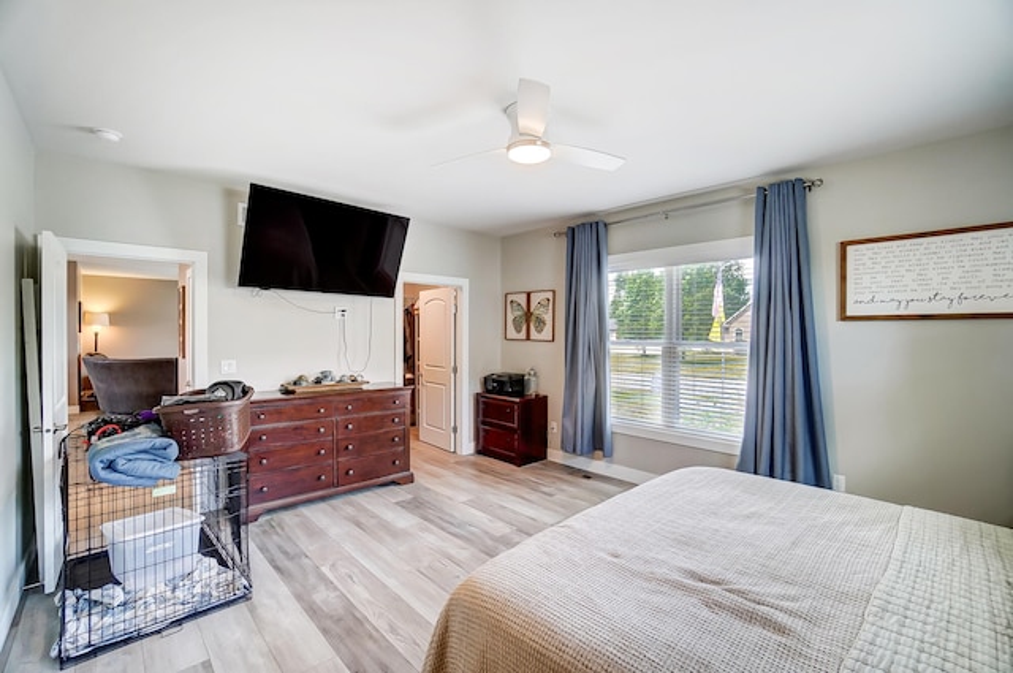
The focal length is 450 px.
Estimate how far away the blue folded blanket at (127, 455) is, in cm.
187.4
